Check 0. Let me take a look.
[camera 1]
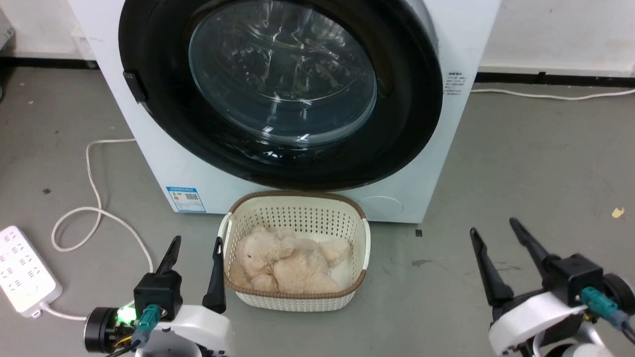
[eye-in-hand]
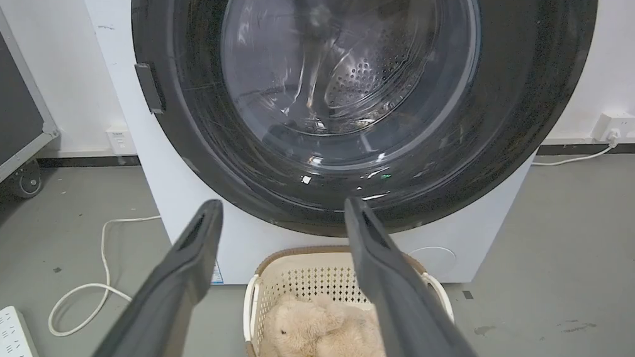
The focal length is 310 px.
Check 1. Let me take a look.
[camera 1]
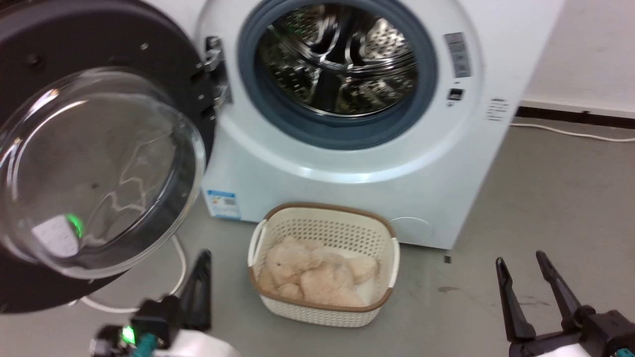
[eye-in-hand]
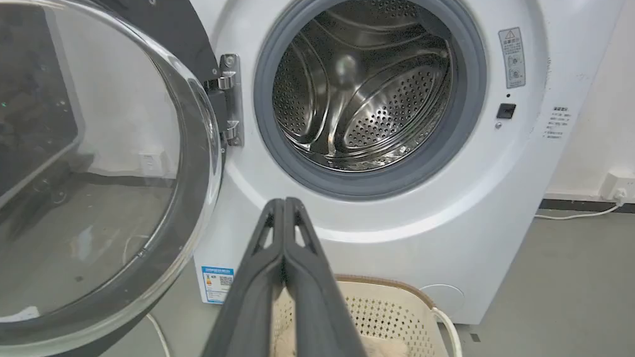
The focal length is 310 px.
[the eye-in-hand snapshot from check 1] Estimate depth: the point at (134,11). It's about 279 millimeters away.
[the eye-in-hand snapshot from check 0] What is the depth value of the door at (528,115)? About 366 millimeters from the camera.
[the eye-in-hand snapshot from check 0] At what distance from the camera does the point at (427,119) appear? The point at (427,119) sits about 442 millimeters away.
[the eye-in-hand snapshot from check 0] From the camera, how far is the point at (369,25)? It's roughly 402 millimeters from the lens.
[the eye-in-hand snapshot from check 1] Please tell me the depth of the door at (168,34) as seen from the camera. 319 millimeters from the camera.
